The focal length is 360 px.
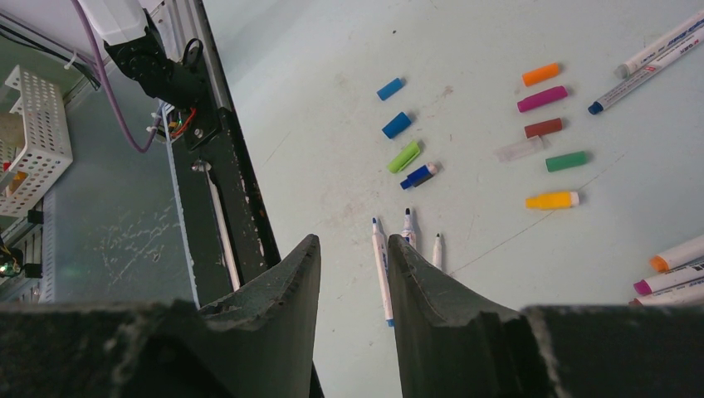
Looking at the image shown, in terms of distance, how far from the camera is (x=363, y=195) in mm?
405

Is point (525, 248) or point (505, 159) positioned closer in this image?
point (525, 248)

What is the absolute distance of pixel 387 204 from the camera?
389 millimetres

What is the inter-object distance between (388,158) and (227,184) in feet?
0.802

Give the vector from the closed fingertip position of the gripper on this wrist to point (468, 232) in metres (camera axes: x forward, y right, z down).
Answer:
(0.193, 0.110, 0.014)

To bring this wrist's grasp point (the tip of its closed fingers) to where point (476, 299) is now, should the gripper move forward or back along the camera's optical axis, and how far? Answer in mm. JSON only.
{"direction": "back", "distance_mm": 67}

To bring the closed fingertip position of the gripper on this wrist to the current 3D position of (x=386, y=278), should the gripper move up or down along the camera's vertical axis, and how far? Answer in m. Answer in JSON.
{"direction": "down", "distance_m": 0.061}

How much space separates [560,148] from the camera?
32.4 centimetres

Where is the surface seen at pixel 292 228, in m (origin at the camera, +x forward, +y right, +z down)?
(0.439, -0.076, 0.036)

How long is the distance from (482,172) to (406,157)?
8.0 centimetres

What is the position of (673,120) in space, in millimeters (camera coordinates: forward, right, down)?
(290, 261, -65)

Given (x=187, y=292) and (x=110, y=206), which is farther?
(x=110, y=206)

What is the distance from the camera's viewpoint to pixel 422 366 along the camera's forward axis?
77mm

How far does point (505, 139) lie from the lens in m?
0.348

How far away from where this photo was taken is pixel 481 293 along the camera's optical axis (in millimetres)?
324

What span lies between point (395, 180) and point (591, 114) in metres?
0.192

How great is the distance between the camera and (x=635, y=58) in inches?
12.15

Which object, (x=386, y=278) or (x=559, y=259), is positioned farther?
(x=386, y=278)

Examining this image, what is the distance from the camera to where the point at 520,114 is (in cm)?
34.7

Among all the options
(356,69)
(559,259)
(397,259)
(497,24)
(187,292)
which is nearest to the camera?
(397,259)

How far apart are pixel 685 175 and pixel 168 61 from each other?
23.73 inches

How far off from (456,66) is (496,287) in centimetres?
23.7

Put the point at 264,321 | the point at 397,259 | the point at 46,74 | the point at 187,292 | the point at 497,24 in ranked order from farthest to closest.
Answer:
the point at 46,74 > the point at 187,292 > the point at 497,24 > the point at 397,259 > the point at 264,321

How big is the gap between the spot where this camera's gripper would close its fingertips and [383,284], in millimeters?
222

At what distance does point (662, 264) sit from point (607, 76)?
170 millimetres

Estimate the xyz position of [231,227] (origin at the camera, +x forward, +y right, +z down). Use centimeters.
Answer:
(48.4, -16.8, 3.8)

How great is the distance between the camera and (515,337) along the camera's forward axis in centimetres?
4.0
